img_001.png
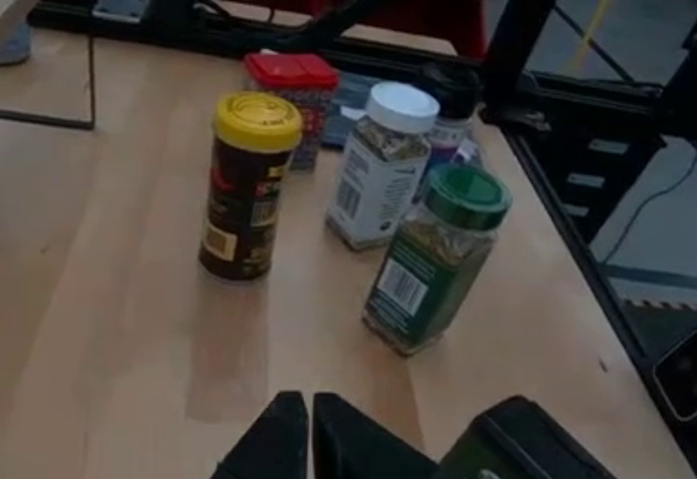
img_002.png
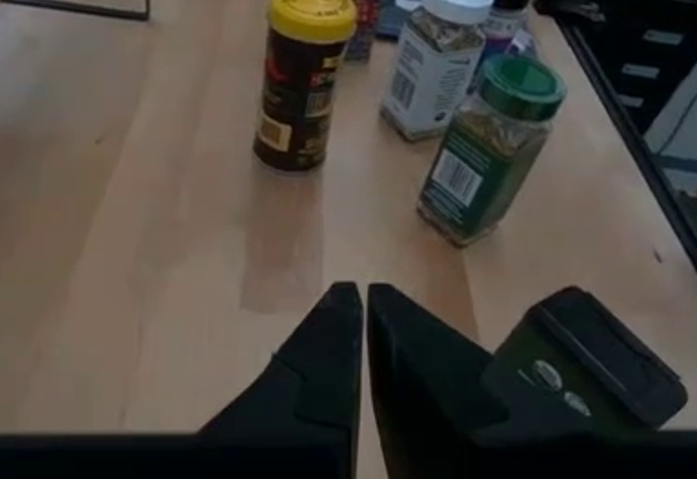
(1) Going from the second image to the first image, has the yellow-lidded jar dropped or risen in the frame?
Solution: Dropped
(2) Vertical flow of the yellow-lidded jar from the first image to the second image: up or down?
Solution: Up
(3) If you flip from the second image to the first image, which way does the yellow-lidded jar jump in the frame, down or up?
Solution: Down
